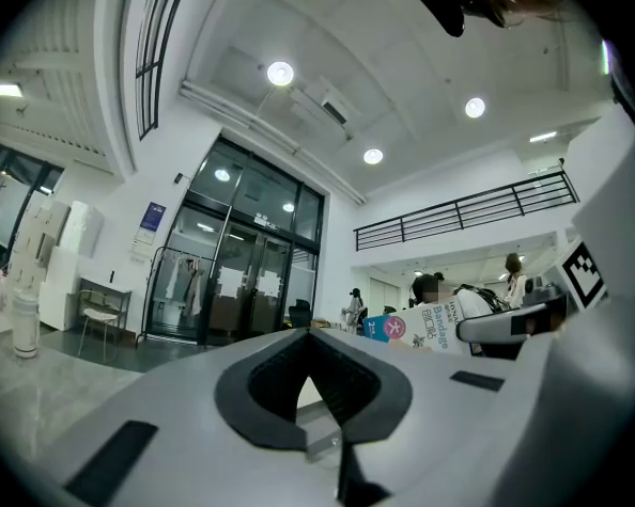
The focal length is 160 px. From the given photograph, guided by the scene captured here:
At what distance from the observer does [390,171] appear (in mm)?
4632

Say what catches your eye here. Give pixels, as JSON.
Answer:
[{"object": "carton", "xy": [418, 327]}]

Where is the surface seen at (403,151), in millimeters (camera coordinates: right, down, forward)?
(2612, -3049, 4086)

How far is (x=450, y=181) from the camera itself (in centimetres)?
328.8

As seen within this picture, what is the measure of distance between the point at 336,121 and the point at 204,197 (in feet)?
10.482

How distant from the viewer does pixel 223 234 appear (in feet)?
8.877

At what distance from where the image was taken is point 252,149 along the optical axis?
324.3 centimetres

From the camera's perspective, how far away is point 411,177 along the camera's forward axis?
13.738 feet

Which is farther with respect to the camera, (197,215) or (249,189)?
(249,189)

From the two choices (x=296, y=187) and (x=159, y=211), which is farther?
(x=296, y=187)

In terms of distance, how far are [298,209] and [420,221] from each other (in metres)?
3.120

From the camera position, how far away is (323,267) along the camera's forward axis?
13.163 ft

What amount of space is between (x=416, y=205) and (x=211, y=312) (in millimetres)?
5193

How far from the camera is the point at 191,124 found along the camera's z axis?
210.8cm

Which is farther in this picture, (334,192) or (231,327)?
(334,192)

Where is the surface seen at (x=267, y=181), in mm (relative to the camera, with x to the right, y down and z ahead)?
(-1183, -1734, 3595)

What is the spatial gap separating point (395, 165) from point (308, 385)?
5701mm

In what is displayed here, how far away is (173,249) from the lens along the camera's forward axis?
1980 mm
